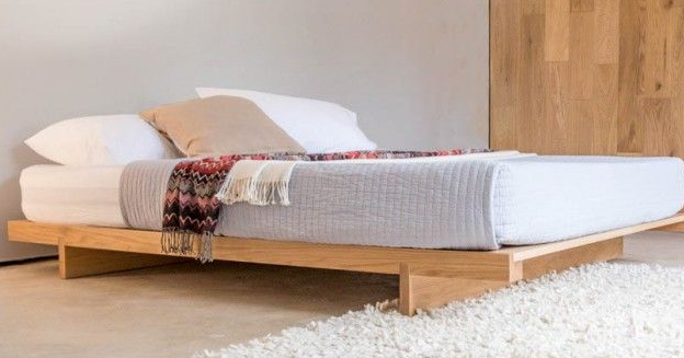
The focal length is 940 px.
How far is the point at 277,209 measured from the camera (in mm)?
2860

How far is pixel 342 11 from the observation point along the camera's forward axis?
5.51 metres

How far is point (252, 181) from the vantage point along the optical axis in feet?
9.39

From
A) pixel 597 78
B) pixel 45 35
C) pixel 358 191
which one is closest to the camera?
pixel 358 191

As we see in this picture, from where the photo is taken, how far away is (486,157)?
12.4 feet

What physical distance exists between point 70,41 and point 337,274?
162 cm

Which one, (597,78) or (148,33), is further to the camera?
(597,78)

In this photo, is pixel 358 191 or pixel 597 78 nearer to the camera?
pixel 358 191

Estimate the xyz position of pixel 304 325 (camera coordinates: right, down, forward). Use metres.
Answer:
(-0.10, 0.41, 2.60)

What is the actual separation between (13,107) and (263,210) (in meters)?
1.59

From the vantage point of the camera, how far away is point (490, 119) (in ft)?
19.9

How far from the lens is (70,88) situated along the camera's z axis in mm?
4146

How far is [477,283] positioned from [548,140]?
3002 millimetres

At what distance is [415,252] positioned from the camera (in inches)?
103

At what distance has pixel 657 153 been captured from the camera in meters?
5.33

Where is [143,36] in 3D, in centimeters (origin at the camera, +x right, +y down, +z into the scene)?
(-94, -67, 443)

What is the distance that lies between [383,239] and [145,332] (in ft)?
2.31

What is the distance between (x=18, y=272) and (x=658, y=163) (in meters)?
2.53

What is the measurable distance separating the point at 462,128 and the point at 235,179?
3436mm

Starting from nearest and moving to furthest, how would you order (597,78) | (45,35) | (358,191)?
(358,191) → (45,35) → (597,78)

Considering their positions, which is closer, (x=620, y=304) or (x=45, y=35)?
(x=620, y=304)

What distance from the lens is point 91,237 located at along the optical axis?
11.2ft

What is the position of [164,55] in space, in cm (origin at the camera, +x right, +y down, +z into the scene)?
(-85, -60, 453)
